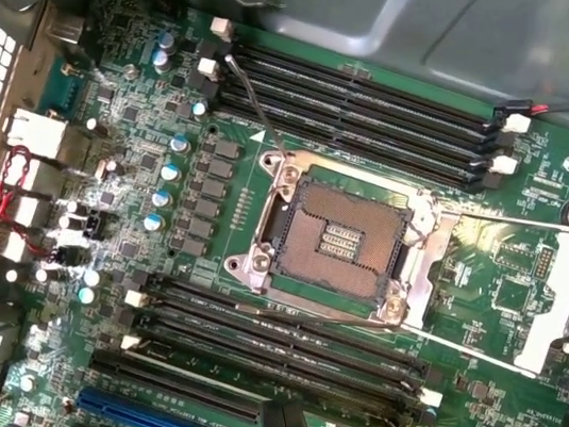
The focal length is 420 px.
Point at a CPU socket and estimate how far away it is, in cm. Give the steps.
Pixel: (368, 250)
Edge pixels: (261, 216), (427, 271)
Span in pixels = √((427 − 261)² + (271 − 216)²) = 175 px
Real span ≈ 8.6 cm
Depth = focal length × real span / span in pixels = 420 × 8.6 / 175 = 20.6 cm
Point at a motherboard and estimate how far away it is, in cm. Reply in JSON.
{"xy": [368, 274], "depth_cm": 21.1}
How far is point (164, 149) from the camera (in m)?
0.22
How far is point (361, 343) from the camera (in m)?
0.21
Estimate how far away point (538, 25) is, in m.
0.15
